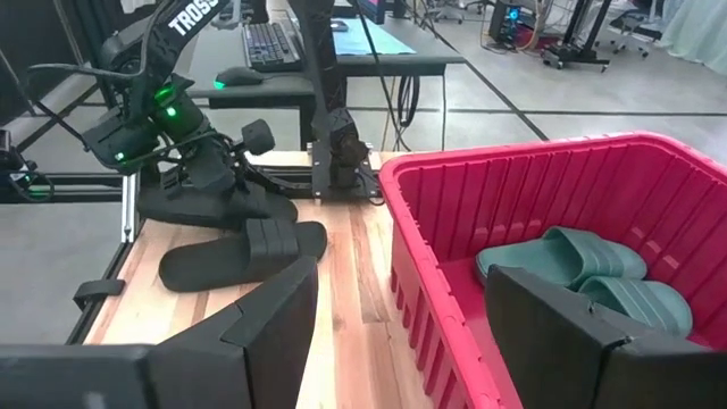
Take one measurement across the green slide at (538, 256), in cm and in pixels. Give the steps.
Actual size ≈ 24.9 cm
Edge pixels: (480, 253), (644, 263)
Size in pixels = √((644 - 480)² + (263 - 253)²) = 164 px
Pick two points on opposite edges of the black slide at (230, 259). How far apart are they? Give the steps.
Actual size ≈ 25.4 cm
Edge pixels: (164, 285), (321, 225)
Size in pixels = √((321 - 164)² + (285 - 225)²) = 168 px
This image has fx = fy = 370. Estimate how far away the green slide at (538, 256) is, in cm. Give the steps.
Depth = focal length · actual size / size in pixels = 370 · 24.9 / 164 = 56.2 cm
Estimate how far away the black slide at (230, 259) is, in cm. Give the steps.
Depth = focal length · actual size / size in pixels = 370 · 25.4 / 168 = 55.9 cm
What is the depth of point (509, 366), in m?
0.09
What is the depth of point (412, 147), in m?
2.63
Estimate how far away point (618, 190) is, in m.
0.59
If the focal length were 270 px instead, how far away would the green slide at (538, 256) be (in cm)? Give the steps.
Depth = focal length · actual size / size in pixels = 270 · 24.9 / 164 = 41.0 cm
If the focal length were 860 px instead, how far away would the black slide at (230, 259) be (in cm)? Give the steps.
Depth = focal length · actual size / size in pixels = 860 · 25.4 / 168 = 130.0 cm
